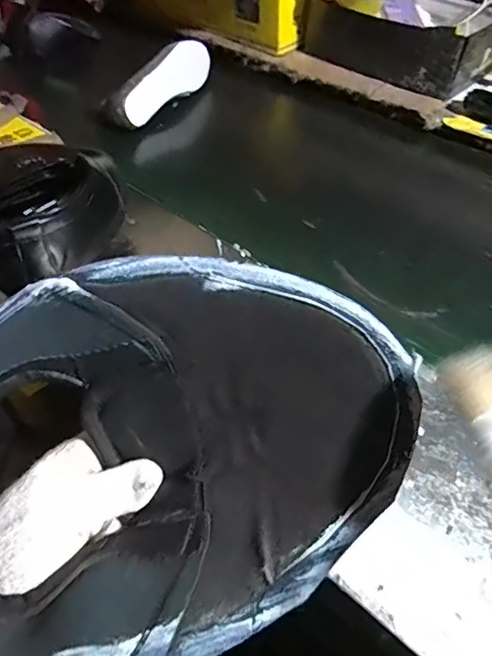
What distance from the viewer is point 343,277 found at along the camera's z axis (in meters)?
0.60

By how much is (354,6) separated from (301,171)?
32.6 cm

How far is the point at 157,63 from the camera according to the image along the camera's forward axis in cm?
80.3

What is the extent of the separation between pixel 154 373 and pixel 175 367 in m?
0.01

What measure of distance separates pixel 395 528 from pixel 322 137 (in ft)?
2.06

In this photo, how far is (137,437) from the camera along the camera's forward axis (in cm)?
29.4

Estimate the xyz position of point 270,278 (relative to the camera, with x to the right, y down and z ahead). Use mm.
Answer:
(13, -27, 262)

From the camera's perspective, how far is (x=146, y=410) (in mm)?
289

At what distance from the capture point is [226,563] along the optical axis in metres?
0.26

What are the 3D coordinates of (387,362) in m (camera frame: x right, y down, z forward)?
(0.074, 0.018, 0.257)

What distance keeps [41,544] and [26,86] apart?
0.97 metres

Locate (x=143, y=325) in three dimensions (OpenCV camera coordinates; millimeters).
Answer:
(-55, -2, 265)

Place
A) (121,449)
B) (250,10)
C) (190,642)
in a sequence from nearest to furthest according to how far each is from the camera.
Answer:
(190,642) < (121,449) < (250,10)

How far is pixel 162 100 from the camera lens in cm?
82.7

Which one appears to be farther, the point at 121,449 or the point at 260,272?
the point at 121,449

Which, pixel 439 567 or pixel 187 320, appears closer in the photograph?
pixel 187 320

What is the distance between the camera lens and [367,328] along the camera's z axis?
258 millimetres

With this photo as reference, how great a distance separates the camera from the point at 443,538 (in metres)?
0.37

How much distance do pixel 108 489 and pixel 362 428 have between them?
0.478 feet

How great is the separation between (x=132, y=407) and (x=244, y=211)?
56.8 centimetres

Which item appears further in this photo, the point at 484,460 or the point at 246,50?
the point at 246,50

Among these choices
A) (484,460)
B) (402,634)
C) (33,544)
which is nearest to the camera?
(484,460)

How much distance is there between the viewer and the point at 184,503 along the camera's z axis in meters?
0.28
